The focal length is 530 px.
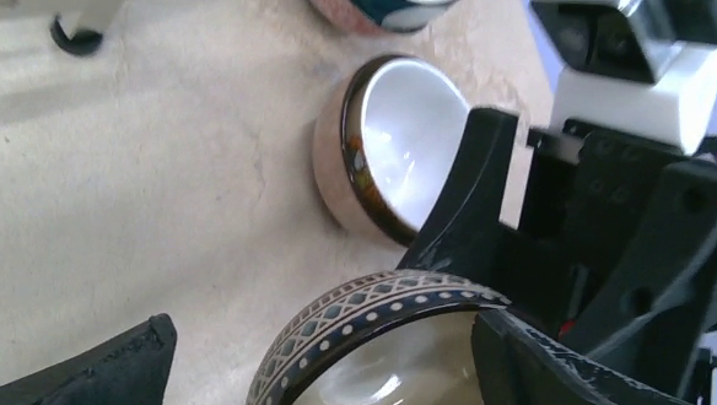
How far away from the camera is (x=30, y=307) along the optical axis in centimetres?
23.5

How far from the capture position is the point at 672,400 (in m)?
0.09

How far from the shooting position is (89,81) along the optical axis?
0.27 meters

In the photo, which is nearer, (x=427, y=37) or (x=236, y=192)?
(x=236, y=192)

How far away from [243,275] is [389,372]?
0.17 m

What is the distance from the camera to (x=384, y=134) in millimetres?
363

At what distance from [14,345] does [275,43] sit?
0.780 feet

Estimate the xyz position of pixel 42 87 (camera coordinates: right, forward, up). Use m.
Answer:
(-0.154, 0.259, 0.056)

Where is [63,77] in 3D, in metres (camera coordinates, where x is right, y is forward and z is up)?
(-0.148, 0.266, 0.062)

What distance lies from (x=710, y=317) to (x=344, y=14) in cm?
27.8

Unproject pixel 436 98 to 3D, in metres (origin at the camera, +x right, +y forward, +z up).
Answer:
(0.053, 0.365, 0.070)

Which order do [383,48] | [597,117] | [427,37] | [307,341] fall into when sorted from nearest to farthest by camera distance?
[307,341] < [597,117] < [383,48] < [427,37]

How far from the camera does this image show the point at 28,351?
0.759 ft

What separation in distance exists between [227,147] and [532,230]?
18.7 centimetres

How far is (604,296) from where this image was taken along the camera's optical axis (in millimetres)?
160

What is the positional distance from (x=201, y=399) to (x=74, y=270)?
3.72 inches

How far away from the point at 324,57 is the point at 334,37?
2.2 centimetres

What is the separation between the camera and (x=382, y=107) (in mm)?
343

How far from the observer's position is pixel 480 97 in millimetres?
526

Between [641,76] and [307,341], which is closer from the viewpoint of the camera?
[307,341]

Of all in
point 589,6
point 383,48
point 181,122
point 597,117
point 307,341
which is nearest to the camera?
point 307,341

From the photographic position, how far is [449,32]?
51.2 centimetres

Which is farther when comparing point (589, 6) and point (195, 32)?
point (195, 32)
